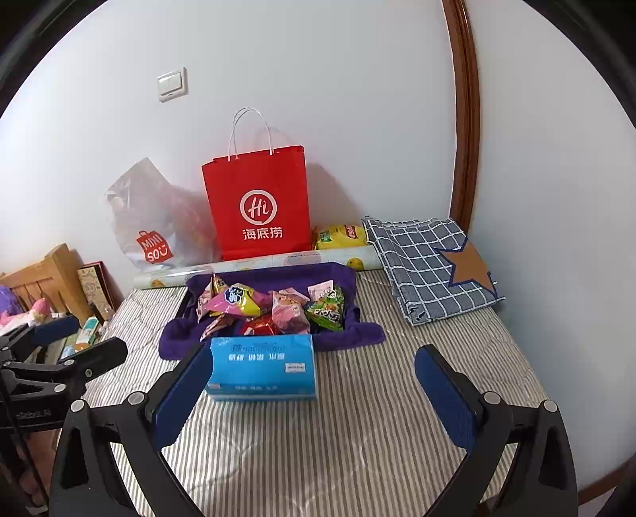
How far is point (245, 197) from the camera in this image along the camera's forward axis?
506 mm

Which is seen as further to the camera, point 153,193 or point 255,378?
point 153,193

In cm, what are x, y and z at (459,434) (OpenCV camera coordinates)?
(5.2, 5.6, 6.2)

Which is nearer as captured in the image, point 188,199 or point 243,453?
point 243,453

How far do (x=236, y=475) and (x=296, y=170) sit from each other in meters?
0.536

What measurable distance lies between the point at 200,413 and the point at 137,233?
0.448m

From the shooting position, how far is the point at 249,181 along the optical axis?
0.485 meters

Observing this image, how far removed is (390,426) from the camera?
0.273m

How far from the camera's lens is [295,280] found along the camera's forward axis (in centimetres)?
53.8

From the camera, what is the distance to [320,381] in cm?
34.4

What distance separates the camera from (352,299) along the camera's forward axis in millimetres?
446

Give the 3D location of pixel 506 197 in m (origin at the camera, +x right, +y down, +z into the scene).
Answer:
(0.477, -0.196, 0.444)

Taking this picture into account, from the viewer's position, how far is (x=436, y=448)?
23.3 centimetres

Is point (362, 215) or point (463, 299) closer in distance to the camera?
point (463, 299)

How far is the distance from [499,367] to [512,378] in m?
0.036

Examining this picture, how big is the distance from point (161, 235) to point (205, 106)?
1.145 ft

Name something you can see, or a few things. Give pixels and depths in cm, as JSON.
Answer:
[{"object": "striped mattress", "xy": [358, 438], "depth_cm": 26.5}, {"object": "yellow packet", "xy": [340, 237], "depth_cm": 61.7}]

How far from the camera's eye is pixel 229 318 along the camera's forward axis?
436 millimetres
